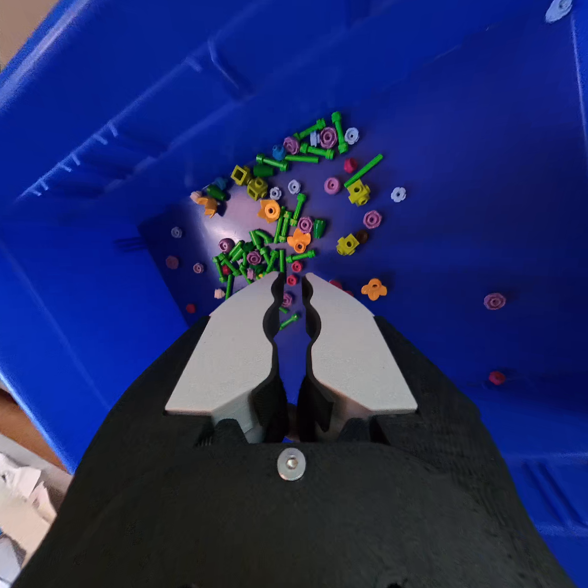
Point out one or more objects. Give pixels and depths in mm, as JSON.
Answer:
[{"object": "blue bin", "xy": [95, 133], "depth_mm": 87}]

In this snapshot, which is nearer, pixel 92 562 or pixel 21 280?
pixel 92 562

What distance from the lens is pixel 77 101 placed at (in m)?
0.074

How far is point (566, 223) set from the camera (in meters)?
0.123

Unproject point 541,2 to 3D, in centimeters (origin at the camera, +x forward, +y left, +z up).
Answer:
(10.3, -10.4, 12.2)

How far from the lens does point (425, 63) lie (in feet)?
0.388

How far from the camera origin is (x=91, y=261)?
155 millimetres

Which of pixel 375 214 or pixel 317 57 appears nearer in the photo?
pixel 317 57

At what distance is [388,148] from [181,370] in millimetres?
144

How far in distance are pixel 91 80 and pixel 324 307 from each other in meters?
0.100

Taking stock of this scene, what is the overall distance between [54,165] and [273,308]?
99 millimetres

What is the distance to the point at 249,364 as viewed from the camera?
0.076 m

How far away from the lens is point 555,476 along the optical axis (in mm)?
107

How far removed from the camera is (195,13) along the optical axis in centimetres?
6.4

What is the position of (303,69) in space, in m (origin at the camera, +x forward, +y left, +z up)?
(0.095, -0.004, 0.086)

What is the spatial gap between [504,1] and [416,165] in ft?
0.203

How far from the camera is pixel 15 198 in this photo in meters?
0.103

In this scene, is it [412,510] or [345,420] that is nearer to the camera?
[412,510]
